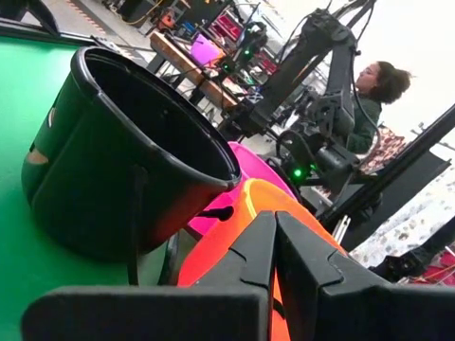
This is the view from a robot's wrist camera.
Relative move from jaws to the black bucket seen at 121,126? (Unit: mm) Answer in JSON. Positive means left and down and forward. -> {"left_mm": 96, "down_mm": -15, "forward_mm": 106}
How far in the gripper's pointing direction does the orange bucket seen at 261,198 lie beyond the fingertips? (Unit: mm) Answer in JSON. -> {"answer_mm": 212}
